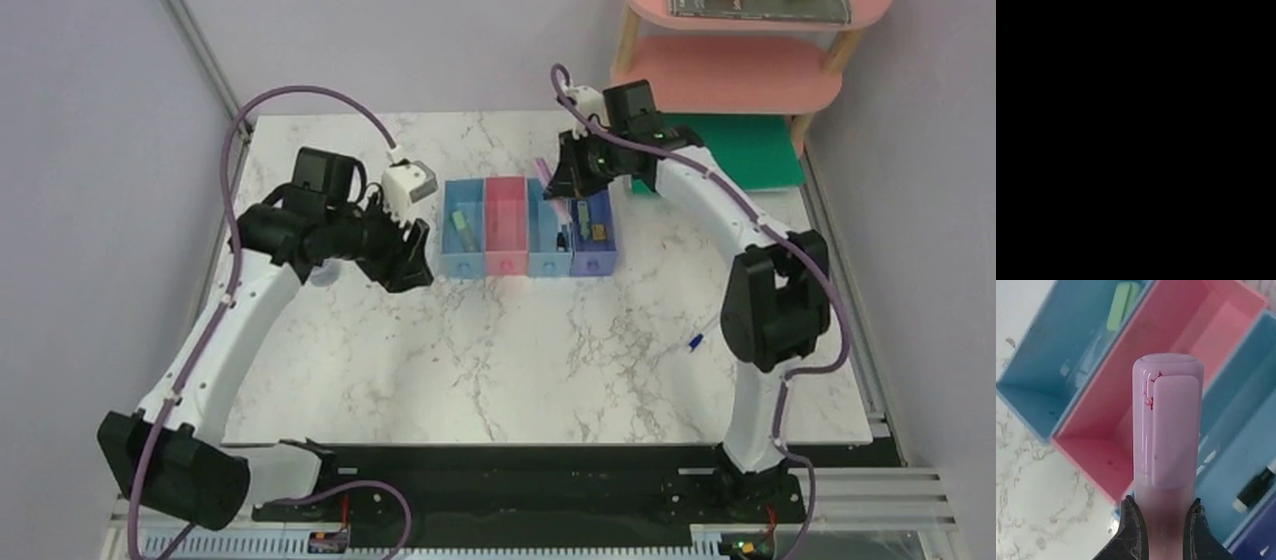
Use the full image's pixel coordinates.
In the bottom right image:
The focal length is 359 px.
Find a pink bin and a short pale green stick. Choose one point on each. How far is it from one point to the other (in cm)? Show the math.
Pink bin: at (1195, 343), depth ≈ 30.1 cm
Short pale green stick: at (1123, 304), depth ≈ 30.2 cm
Offset across the image ≈ 6.9 cm
Depth offset = 30.2 - 30.1 = 0.1 cm
Straight-line distance = sqrt(offset across the image^2 + depth offset^2) = sqrt(6.9^2 + 0.1^2) = 6.9 cm
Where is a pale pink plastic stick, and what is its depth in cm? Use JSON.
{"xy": [1165, 425], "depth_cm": 11.7}
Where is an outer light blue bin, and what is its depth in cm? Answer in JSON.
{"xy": [1058, 351], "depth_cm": 31.5}
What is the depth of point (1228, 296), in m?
0.265
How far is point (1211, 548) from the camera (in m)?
0.095
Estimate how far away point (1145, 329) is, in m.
0.262
